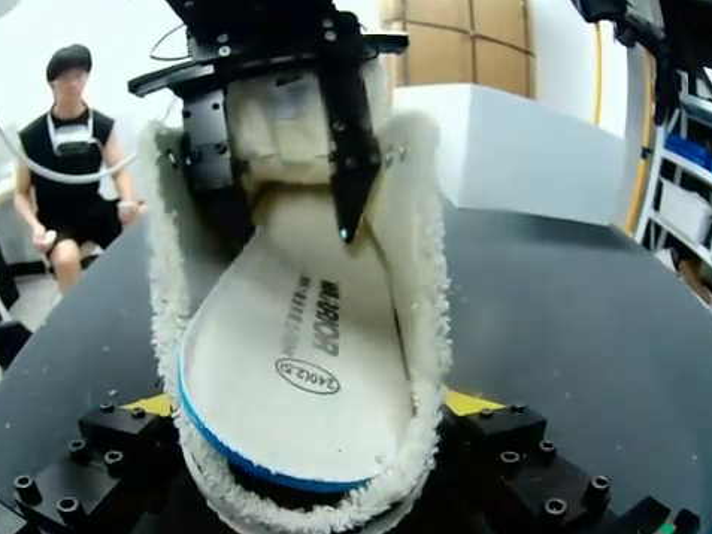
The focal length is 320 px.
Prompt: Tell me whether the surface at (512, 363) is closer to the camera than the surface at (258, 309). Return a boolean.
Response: false

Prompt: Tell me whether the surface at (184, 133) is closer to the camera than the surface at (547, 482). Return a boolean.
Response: false

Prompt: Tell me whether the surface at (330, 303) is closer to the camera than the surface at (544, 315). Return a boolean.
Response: true

